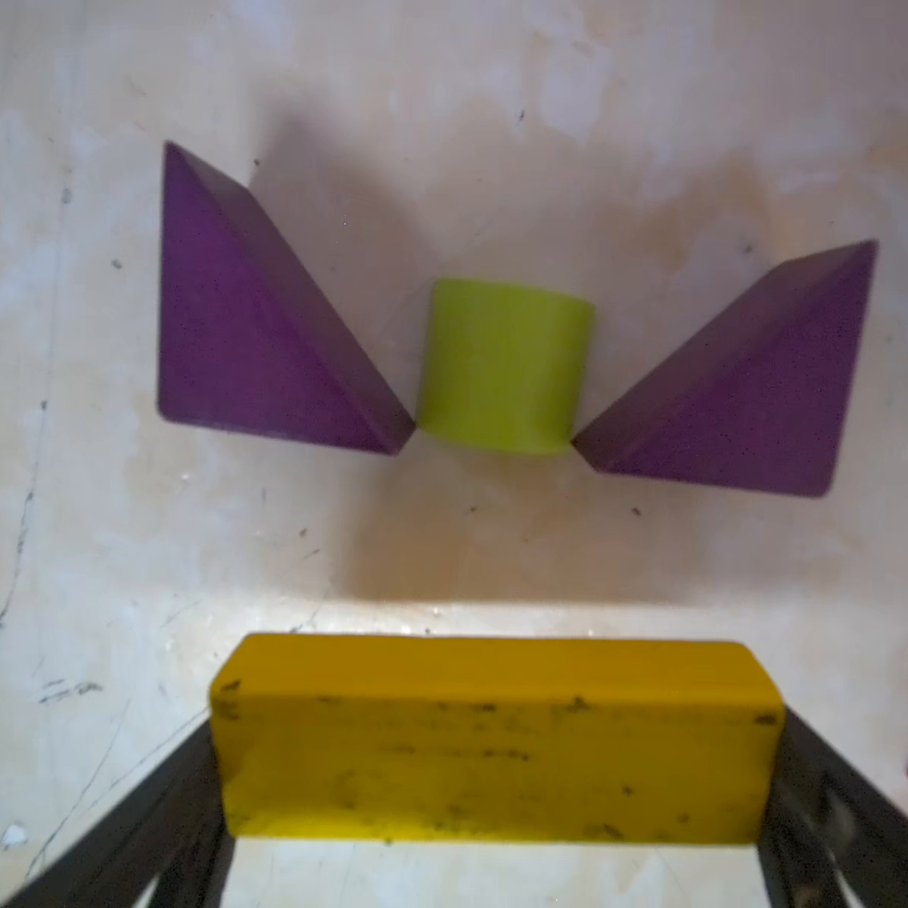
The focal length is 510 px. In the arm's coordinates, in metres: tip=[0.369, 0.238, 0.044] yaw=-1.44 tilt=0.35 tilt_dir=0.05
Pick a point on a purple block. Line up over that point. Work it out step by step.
Purple block: at (269, 370)
Going straight down, the gripper lands at: (476, 740)
Offset right in the image ≈ -0.036 m
Offset up in the image ≈ 0.064 m
Image right, in the arm's axes = (cos(yaw), sin(yaw)) = (cos(-1.44), sin(-1.44)) = (0.130, -0.991)
Image up, in the arm's axes = (-sin(yaw), cos(yaw)) = (0.991, 0.130)
Move = offset right * image right + offset up * image up = -0.036 * (0.130, -0.991) + 0.064 * (0.991, 0.130) = (0.059, 0.044) m
Target = tip + move = (0.369, 0.238) + (0.059, 0.044) = (0.428, 0.282) m
Length of the move = sqrt(0.059^2 + 0.044^2) = 0.074 m
Lined up to begin with (within 0.02 m)? 0.074 >= 0.02, so no
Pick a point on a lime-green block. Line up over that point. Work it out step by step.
Lime-green block: at (506, 351)
Going straight down, the gripper lands at: (476, 740)
Offset right in the image ≈ 0.006 m
Offset up in the image ≈ 0.068 m
Image right, in the arm's axes = (cos(yaw), sin(yaw)) = (cos(-1.44), sin(-1.44)) = (0.130, -0.991)
Image up, in the arm's axes = (-sin(yaw), cos(yaw)) = (0.991, 0.130)
Move = offset right * image right + offset up * image up = 0.006 * (0.130, -0.991) + 0.068 * (0.991, 0.130) = (0.068, 0.003) m
Target = tip + move = (0.369, 0.238) + (0.068, 0.003) = (0.437, 0.241) m
Length of the move = sqrt(0.068^2 + 0.003^2) = 0.068 m
Lined up to begin with (within 0.02 m)? 0.068 >= 0.02, so no
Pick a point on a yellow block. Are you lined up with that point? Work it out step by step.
Yellow block: at (375, 735)
Going straight down, the gripper lands at: (476, 740)
Offset right in the image ≈ -0.016 m
Offset up in the image ≈ 0.009 m
Image right, in the arm's axes = (cos(yaw), sin(yaw)) = (cos(-1.44), sin(-1.44)) = (0.130, -0.991)
Image up, in the arm's axes = (-sin(yaw), cos(yaw)) = (0.991, 0.130)
Move = offset right * image right + offset up * image up = -0.016 * (0.130, -0.991) + 0.009 * (0.991, 0.130) = (0.007, 0.017) m
Target = tip + move = (0.369, 0.238) + (0.007, 0.017) = (0.376, 0.255) m
Length of the move = sqrt(0.007^2 + 0.017^2) = 0.018 m
Lined up (within 0.02 m)? 0.018 < 0.02, so yes
